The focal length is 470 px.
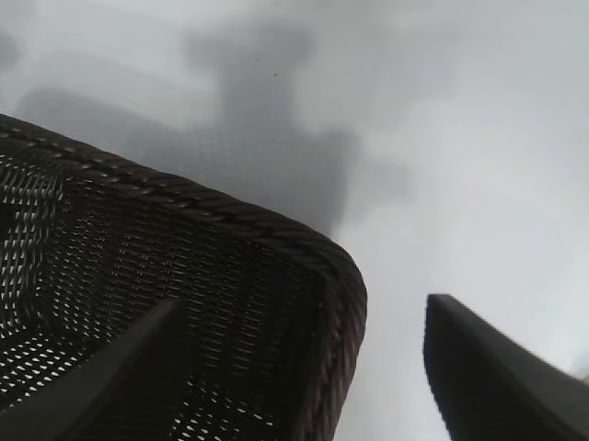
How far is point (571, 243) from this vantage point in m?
0.268

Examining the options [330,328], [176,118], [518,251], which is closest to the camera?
[330,328]

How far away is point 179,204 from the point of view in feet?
0.762

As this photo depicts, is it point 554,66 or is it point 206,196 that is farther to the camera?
point 554,66

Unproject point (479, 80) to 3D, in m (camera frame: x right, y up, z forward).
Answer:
(0.111, 0.080, 0.292)

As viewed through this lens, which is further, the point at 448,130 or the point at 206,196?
the point at 448,130

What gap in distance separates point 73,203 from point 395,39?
0.263m

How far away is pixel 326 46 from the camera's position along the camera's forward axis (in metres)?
0.322

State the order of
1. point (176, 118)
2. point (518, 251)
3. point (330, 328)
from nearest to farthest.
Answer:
point (330, 328)
point (518, 251)
point (176, 118)

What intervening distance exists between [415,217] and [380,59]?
10.7 cm

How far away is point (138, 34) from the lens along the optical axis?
1.200ft

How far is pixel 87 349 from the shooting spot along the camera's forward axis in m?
0.348

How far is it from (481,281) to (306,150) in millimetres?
137

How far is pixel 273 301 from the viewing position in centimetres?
31.1

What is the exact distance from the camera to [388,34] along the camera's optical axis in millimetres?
311

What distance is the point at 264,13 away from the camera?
338mm

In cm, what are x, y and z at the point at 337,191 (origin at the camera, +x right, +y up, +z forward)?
(2.6, 1.2, 30.9)

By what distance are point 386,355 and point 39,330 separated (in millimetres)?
259

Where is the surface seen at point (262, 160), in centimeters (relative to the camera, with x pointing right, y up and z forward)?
(-2.4, 3.5, 32.6)

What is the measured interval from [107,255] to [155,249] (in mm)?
40

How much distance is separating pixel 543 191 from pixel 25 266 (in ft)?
1.181

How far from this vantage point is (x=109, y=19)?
37.5 cm

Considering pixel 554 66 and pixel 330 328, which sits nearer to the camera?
pixel 330 328
